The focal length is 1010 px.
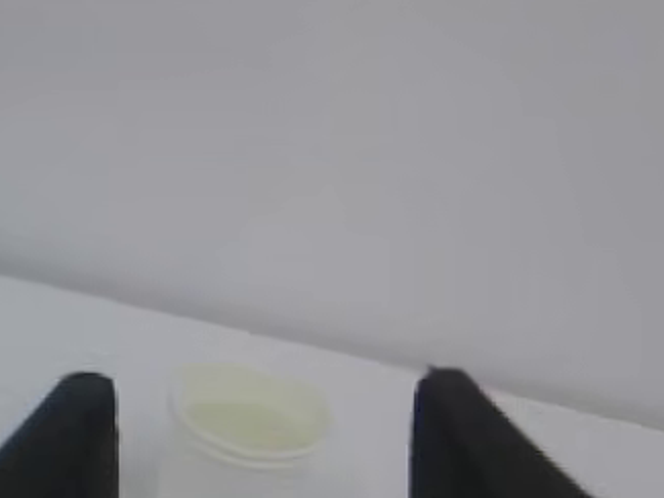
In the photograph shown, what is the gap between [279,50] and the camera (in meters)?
0.62

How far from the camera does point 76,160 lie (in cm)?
64.7

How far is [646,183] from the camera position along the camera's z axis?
2.262 ft

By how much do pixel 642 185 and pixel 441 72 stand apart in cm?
16.0

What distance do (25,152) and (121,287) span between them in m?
0.12

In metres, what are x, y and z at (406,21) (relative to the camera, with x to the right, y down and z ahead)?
(0.046, -0.141, 0.622)

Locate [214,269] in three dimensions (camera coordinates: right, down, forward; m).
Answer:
(-0.081, 0.014, 0.694)

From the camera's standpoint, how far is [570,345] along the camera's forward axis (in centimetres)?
74.6

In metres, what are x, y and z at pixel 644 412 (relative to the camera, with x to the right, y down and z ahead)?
(0.229, 0.120, 0.780)

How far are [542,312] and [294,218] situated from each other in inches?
7.52

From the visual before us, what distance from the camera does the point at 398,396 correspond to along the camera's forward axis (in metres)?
0.70

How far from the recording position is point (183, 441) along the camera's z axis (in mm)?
452

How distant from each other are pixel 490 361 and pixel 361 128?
0.21 meters

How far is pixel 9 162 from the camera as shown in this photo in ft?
2.11

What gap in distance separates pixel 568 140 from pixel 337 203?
156mm

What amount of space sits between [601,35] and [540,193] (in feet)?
0.36

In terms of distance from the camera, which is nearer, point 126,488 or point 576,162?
point 126,488

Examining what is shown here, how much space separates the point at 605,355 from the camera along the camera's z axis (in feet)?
2.47

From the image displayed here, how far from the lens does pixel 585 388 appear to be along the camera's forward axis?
76.4 cm

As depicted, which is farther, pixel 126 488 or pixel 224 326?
pixel 224 326
